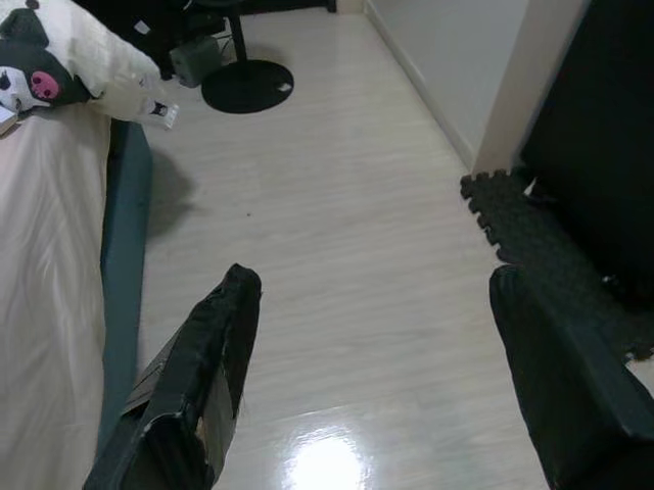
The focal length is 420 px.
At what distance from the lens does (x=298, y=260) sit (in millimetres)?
1023

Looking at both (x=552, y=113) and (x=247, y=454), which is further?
(x=552, y=113)

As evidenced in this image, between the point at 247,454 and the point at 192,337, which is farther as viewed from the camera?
the point at 247,454

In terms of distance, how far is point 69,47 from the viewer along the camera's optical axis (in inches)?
25.51

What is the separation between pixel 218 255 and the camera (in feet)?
3.40

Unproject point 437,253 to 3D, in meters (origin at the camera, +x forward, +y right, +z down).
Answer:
(1.025, 0.270, 0.020)

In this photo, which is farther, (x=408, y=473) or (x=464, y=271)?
(x=464, y=271)

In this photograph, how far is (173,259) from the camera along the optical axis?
1029 millimetres

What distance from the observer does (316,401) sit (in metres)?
0.81

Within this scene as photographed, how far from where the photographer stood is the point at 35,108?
25.71 inches

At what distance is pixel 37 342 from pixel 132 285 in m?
0.39

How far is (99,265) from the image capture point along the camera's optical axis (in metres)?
0.71

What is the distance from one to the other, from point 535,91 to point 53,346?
1.09 metres

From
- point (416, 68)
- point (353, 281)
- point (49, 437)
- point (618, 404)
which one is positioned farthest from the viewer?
point (416, 68)

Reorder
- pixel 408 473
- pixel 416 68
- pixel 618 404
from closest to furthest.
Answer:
pixel 618 404 < pixel 408 473 < pixel 416 68

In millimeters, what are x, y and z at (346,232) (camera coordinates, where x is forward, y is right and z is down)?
(1076, 48, -34)

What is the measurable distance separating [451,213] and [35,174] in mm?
901

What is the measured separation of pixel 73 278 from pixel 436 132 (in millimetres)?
1073

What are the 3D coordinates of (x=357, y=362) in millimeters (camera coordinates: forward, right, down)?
(860, 60, 242)

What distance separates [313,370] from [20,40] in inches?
29.20

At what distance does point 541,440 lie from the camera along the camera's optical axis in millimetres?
81

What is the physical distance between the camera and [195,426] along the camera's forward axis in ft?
0.21

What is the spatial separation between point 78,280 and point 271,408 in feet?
1.37
